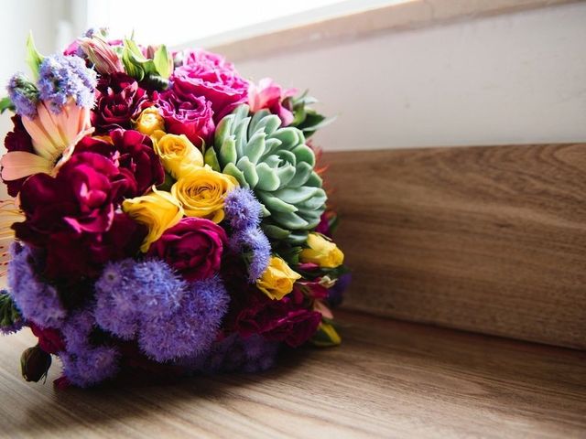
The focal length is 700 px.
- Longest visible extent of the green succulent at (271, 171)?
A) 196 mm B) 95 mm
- B)
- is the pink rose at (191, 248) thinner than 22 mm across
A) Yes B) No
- B)
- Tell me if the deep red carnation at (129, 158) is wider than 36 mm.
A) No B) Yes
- B)
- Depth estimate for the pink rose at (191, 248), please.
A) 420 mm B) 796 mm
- A)
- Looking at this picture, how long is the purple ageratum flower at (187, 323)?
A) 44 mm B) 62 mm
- B)
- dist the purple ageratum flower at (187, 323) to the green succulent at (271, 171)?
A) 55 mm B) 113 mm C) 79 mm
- B)
